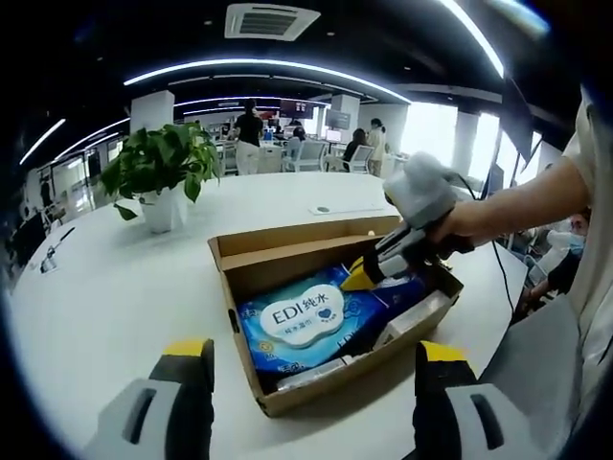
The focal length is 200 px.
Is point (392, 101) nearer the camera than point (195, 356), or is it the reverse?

point (195, 356)

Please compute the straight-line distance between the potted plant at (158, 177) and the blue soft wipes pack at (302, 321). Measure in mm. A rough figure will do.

434 millimetres

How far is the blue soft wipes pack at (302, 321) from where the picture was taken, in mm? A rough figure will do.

231 millimetres

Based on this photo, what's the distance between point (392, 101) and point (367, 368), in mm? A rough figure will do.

6360 millimetres

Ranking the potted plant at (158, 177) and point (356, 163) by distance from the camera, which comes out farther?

point (356, 163)

